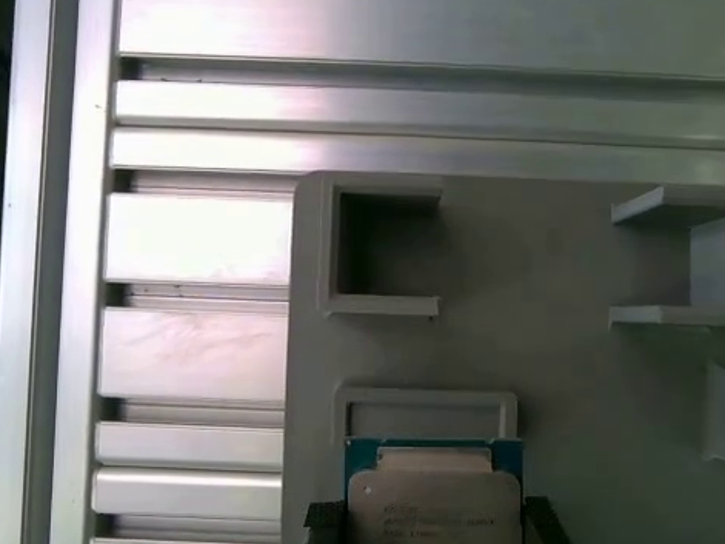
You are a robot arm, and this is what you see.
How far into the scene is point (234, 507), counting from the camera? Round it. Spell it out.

Twenty-one centimetres

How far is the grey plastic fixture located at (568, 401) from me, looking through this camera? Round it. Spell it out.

Twenty centimetres

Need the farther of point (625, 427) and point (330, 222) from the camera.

Point (625, 427)

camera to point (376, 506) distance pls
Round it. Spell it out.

Fifteen centimetres

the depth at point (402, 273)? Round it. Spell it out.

Twenty centimetres

